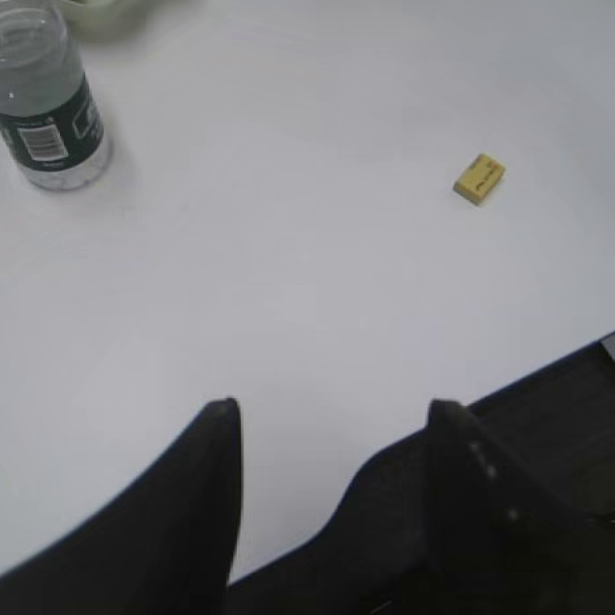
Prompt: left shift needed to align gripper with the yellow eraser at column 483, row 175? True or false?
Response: False.

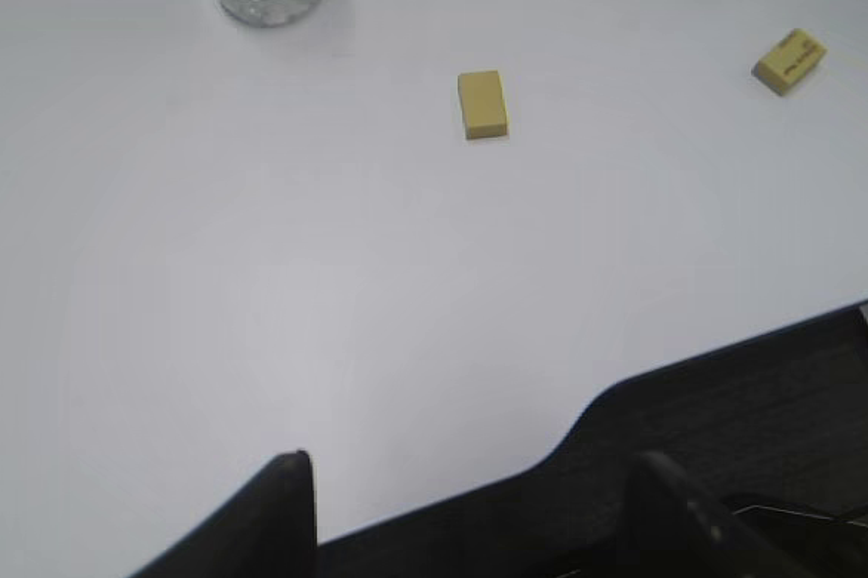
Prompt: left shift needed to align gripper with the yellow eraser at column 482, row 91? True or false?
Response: False.

